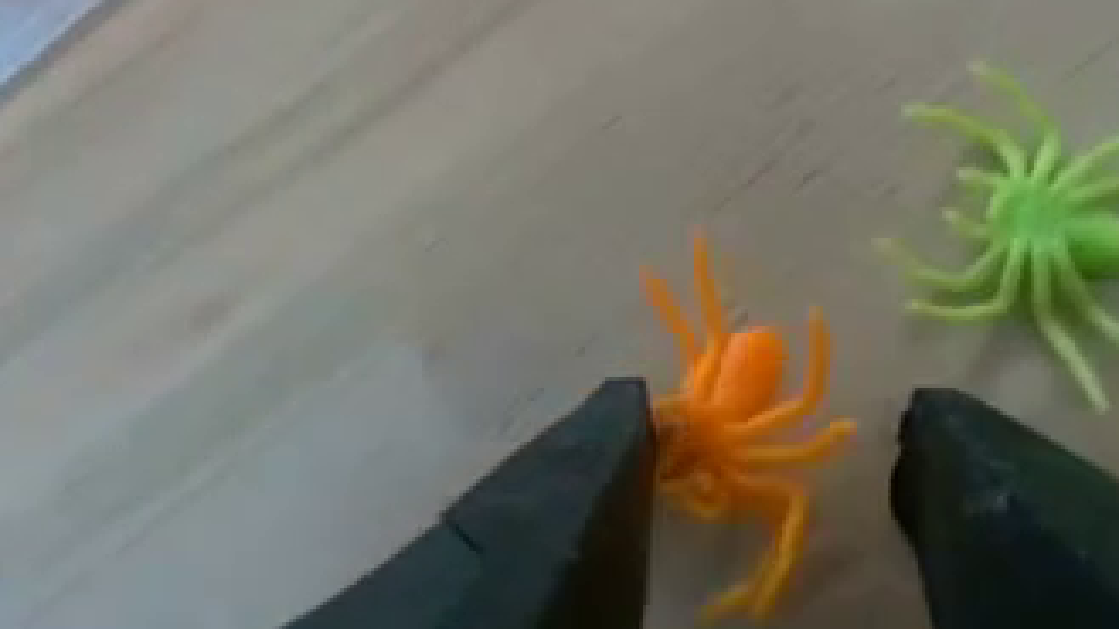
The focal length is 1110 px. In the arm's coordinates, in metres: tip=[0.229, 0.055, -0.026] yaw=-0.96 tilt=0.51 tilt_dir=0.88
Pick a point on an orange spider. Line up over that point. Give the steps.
Orange spider: pixel (746, 409)
Where the gripper would land: (803, 440)
Gap right in the picture ≈ -0.006 m
Gap up in the picture ≈ 0.003 m
Picture right, in the arm's axes = (cos(yaw), sin(yaw)) = (cos(-0.96), sin(-0.96)) = (0.574, -0.819)
Picture up, in the arm's axes = (-sin(yaw), cos(yaw)) = (0.819, 0.574)
Move = gap right × picture right + gap up × picture up = -0.006 × (0.574, -0.819) + 0.003 × (0.819, 0.574) = (-0.001, 0.007) m
Goal = tip + move = (0.229, 0.055) + (-0.001, 0.007) = (0.228, 0.062) m
Distance to move = √((-0.001)² + 0.007²) = 0.007 m
Lined up before moving (within 0.02 m)? 0.007 < 0.02, so yes
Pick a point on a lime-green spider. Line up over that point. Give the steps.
Lime-green spider: pixel (1052, 239)
Where the gripper would land: (803, 440)
Gap right in the picture ≈ 0.024 m
Gap up in the picture ≈ 0.019 m
Picture right, in the arm's axes = (cos(yaw), sin(yaw)) = (cos(-0.96), sin(-0.96)) = (0.574, -0.819)
Picture up, in the arm's axes = (-sin(yaw), cos(yaw)) = (0.819, 0.574)
Move = gap right × picture right + gap up × picture up = 0.024 × (0.574, -0.819) + 0.019 × (0.819, 0.574) = (0.029, -0.009) m
Goal = tip + move = (0.229, 0.055) + (0.029, -0.009) = (0.258, 0.046) m
Distance to move = √(0.029² + (-0.009)²) = 0.030 m
Lined up before moving (within 0.02 m)? 0.030 ≥ 0.02, so no
